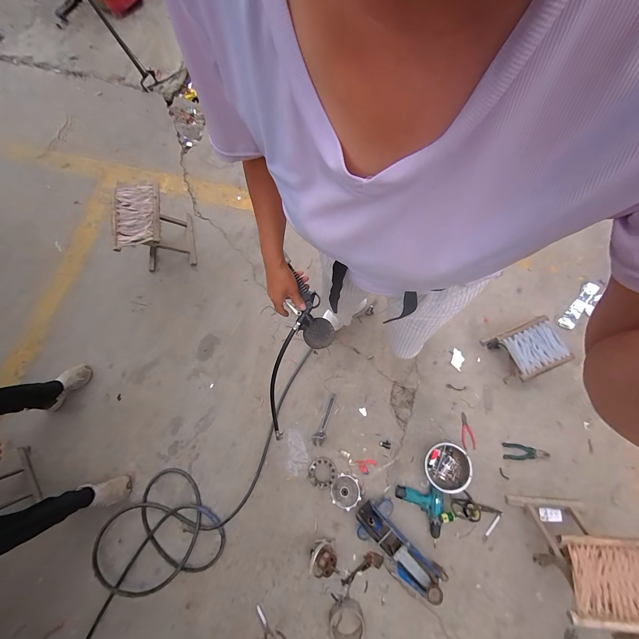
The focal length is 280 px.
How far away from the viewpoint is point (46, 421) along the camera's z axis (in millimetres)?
1242

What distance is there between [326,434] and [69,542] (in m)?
1.090

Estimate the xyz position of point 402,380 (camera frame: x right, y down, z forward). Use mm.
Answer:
(390, 288, 1324)

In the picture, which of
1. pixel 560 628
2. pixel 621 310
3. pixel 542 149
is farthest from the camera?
pixel 560 628

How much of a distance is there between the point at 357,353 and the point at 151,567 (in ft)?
4.050

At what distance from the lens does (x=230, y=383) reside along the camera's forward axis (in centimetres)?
134.9

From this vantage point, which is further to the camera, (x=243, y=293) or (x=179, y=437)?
(x=243, y=293)

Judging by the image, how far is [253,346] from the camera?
1380 millimetres

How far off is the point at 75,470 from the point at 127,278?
2.960 ft

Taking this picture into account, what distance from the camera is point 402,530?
1.169 meters

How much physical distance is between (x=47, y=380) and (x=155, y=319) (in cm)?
49.9

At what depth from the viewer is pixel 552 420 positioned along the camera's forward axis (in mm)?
1217

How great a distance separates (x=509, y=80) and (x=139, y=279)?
68.55 inches

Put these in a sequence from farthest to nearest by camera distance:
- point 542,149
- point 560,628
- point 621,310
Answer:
point 560,628 > point 621,310 > point 542,149

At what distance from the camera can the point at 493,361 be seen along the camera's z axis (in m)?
1.302

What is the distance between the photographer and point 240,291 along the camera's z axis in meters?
1.479

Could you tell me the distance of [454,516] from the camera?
1134 mm

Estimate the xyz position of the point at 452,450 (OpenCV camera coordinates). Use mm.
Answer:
(572, 565, 1213)

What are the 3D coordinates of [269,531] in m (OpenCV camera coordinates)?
(-0.210, 0.888, 1.181)

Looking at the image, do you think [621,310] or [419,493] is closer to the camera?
[621,310]

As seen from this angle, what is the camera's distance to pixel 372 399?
131.3cm

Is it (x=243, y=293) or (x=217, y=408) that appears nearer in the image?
(x=217, y=408)

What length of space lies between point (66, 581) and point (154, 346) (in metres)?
0.961
